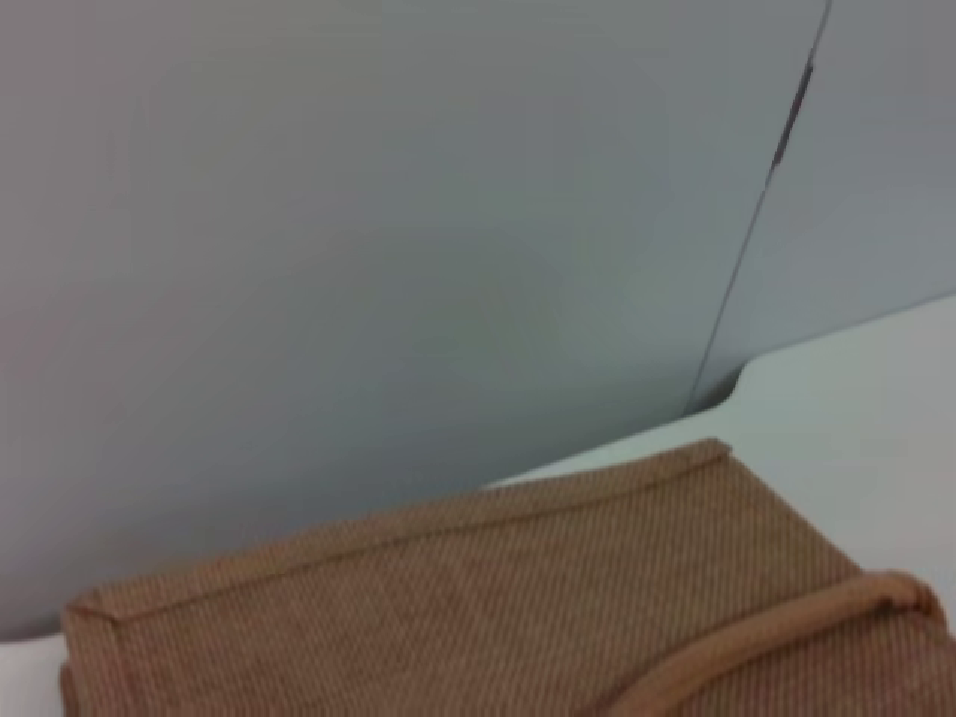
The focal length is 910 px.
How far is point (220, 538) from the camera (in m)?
0.338
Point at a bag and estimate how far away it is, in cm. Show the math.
Position in the image: (493, 598)
Edge pixels: (142, 578), (914, 578)
Size in pixels = 914 - 142 = 772 px
Actual size ~ 25.1 cm
Depth = focal length * actual size / size in pixels = 910 * 25.1 / 772 = 29.6 cm
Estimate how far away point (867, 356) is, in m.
0.489
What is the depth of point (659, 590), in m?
0.308
